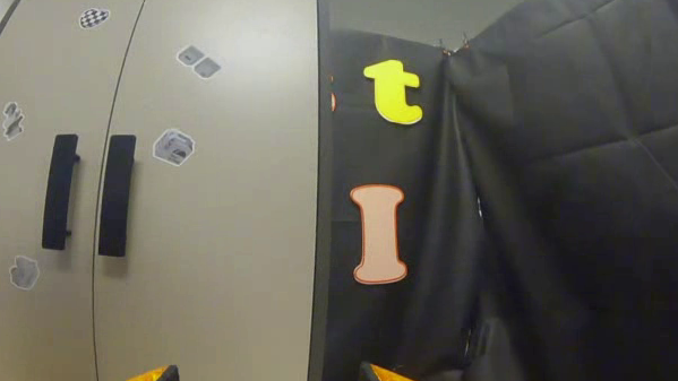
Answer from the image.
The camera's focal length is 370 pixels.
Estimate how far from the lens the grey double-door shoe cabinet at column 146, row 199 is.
The camera is separated from the grey double-door shoe cabinet at column 146, row 199 by 353 mm.
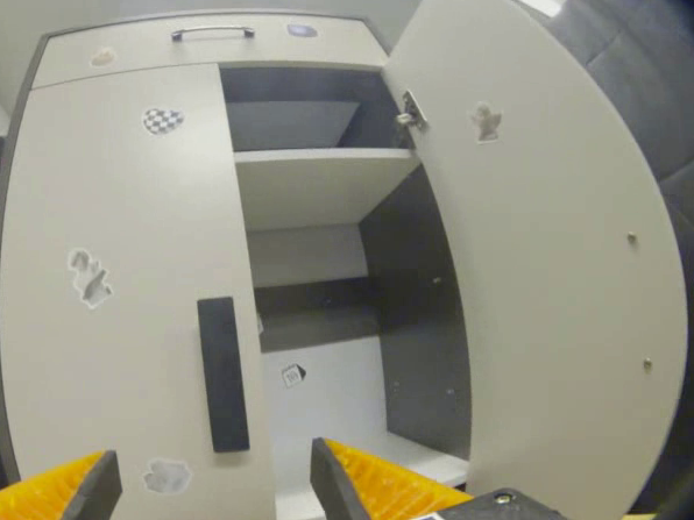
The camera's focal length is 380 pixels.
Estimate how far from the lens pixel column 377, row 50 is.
The camera is separated from pixel column 377, row 50 by 513 mm.
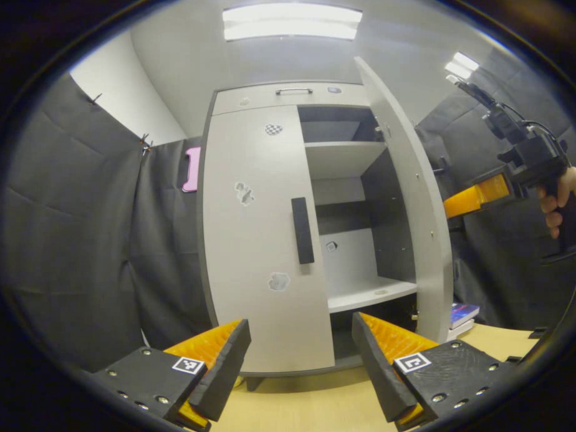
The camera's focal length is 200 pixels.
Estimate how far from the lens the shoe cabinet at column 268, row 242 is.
The camera is separated from the shoe cabinet at column 268, row 242 by 437 mm.
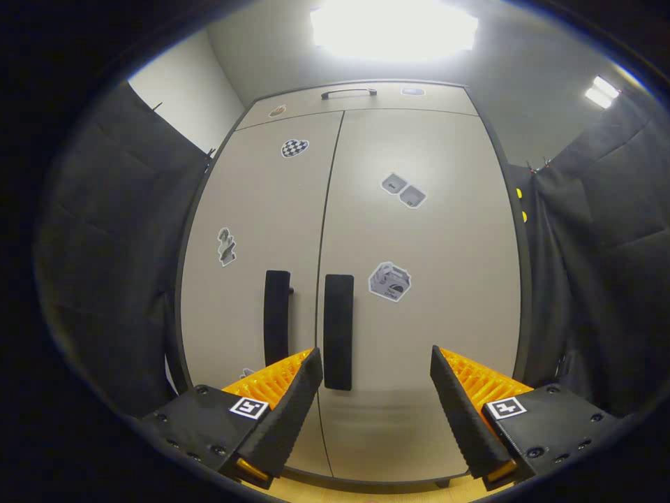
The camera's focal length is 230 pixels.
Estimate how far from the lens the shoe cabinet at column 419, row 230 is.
The camera is separated from the shoe cabinet at column 419, row 230 by 245 mm.
